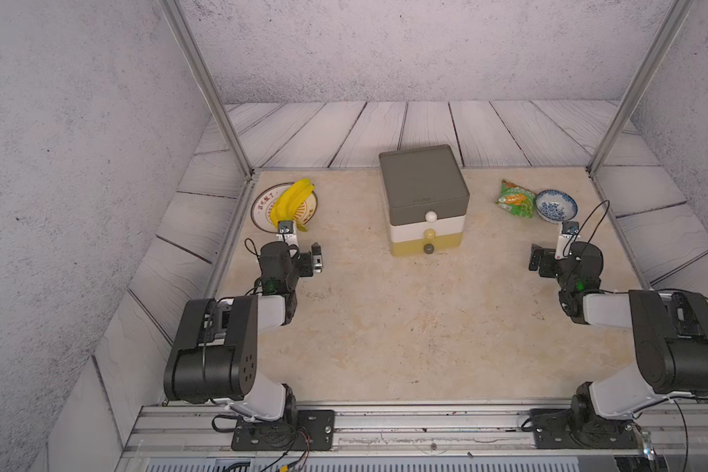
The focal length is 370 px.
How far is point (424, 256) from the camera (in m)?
1.017
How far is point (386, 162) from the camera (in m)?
0.965
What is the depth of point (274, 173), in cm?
124.8
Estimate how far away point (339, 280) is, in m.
0.980
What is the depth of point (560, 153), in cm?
123.6
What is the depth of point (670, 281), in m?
0.932
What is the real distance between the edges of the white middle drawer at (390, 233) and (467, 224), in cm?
20.1
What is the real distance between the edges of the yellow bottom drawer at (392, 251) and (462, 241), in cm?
19.5
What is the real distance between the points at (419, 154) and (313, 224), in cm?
38.4
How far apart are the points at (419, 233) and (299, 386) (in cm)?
44.7
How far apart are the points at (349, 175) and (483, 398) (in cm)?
76.0
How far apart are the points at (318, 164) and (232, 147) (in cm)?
27.4
